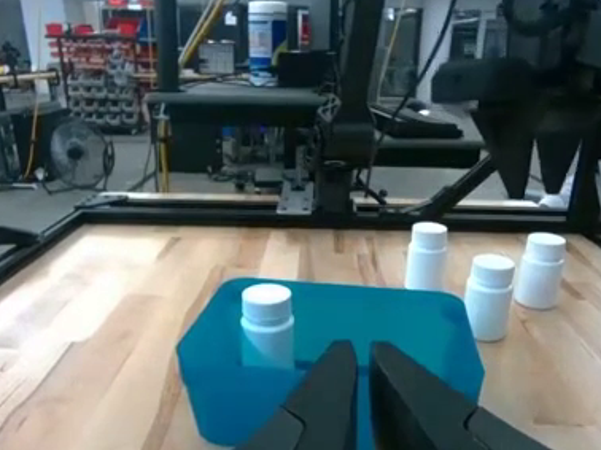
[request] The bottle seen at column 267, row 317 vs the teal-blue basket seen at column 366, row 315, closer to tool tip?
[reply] the bottle
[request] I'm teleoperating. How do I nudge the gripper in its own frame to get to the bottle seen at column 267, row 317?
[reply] 1.8 inches to the left; 4.0 inches down; 9.6 inches forward
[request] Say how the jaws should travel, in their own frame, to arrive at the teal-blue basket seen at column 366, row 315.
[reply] 1.2 inches to the right; 4.7 inches down; 11.4 inches forward
